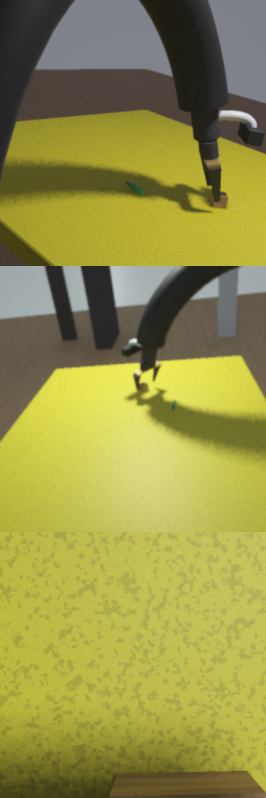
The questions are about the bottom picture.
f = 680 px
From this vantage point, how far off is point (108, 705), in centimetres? The depth is 10.7 cm.
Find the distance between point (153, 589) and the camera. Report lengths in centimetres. 10.7 cm, roughly.
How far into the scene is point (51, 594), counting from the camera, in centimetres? Maybe 10.8 cm.
